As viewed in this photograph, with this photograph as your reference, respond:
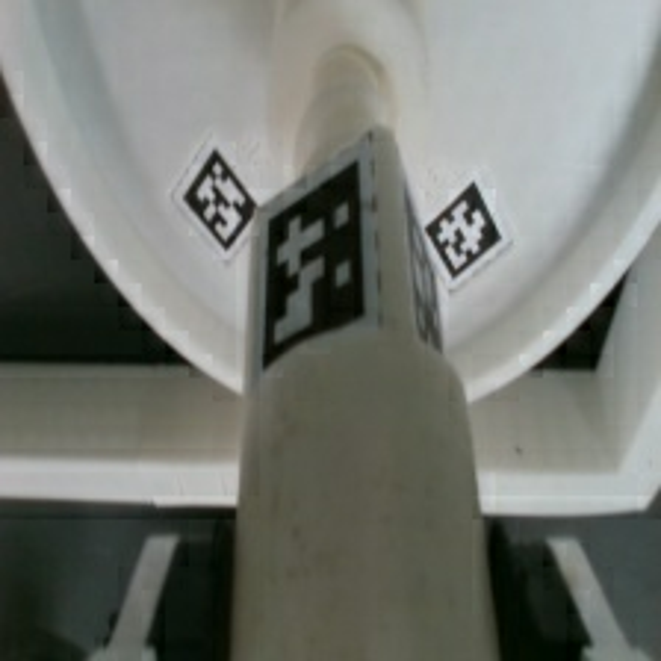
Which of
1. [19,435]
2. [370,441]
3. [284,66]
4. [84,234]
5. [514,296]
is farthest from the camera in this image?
[19,435]

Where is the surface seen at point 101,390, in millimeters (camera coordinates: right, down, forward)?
(-110, 17, 220)

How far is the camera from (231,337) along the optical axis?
199mm

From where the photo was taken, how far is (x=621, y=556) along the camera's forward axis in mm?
280

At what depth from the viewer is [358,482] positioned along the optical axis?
0.07m

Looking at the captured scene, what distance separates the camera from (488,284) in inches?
7.29

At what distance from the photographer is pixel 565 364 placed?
8.24 inches

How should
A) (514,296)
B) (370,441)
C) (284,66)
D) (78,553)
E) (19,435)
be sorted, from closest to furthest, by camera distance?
(370,441), (284,66), (514,296), (19,435), (78,553)

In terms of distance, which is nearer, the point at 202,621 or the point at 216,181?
the point at 202,621

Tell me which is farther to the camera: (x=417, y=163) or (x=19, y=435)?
(x=19, y=435)

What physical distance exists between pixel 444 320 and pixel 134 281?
123mm

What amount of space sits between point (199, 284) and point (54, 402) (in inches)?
3.45

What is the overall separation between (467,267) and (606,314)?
2.41 inches

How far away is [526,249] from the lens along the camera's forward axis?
0.18 meters

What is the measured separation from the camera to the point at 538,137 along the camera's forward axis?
15.4 centimetres

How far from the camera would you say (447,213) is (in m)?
0.17

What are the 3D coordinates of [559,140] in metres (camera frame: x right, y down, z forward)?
(0.074, -0.034, 0.154)

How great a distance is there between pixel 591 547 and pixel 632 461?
0.10m

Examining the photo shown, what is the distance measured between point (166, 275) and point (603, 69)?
6.13 inches

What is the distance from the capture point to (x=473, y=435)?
0.21m

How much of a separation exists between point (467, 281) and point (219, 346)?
10.2cm

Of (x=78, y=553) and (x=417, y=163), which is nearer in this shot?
(x=417, y=163)

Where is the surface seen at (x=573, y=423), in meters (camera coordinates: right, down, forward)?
(0.105, 0.024, 0.205)
